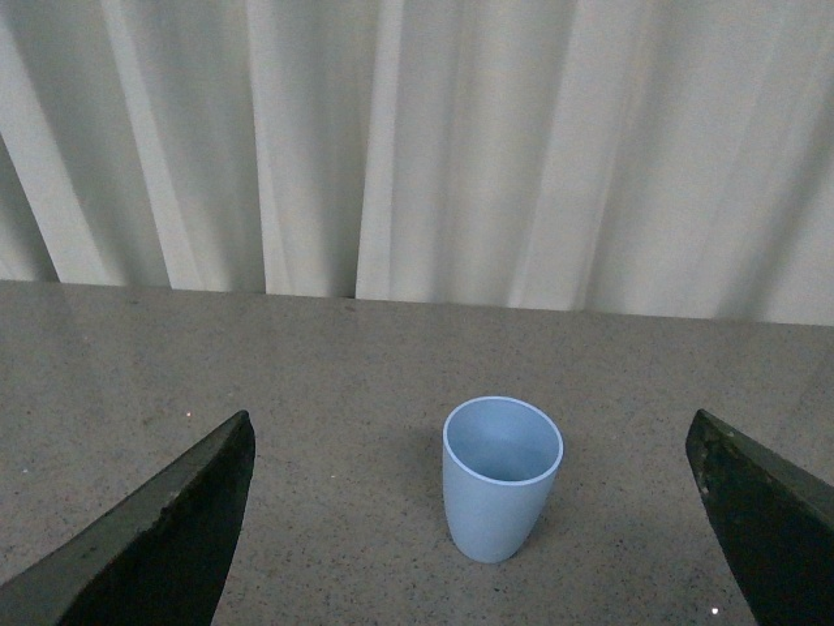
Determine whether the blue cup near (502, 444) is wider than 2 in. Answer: yes
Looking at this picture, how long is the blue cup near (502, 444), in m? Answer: I'd guess 0.114 m.
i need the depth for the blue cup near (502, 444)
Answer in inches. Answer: Around 15.6 in.
